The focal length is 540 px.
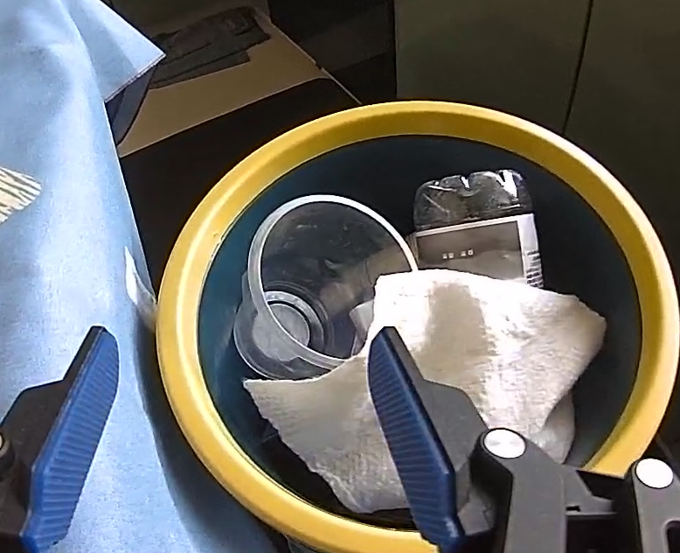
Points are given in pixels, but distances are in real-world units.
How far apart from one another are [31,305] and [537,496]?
0.557ft

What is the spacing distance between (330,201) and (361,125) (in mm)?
72

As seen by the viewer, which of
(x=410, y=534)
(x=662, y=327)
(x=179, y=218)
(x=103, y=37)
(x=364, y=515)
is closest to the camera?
(x=410, y=534)

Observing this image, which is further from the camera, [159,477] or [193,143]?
[193,143]

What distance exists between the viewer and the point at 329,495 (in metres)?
0.255

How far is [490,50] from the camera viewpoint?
703mm

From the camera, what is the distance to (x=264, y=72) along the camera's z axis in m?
1.373

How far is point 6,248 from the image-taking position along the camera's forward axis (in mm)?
186

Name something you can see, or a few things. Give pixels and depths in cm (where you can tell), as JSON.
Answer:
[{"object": "white paper towel", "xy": [475, 376], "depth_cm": 22.6}, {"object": "crushed bottle", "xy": [482, 224], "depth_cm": 25.6}, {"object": "yellow-rimmed bin", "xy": [638, 246], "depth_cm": 22.9}, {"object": "clear plastic cup", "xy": [315, 282]}]

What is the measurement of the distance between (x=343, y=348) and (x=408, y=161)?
0.111 m

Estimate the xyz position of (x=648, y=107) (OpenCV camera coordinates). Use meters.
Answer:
(0.351, -0.170, 0.507)

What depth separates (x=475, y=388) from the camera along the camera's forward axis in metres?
0.224

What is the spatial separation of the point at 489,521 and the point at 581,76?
63.3 cm

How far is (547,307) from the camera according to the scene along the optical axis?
0.249 meters

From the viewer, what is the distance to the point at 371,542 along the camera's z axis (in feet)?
0.540

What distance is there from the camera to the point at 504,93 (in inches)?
28.68

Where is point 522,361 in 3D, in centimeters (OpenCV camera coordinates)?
(8.4, 4.0, 23.6)

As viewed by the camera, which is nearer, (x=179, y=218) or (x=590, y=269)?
(x=590, y=269)
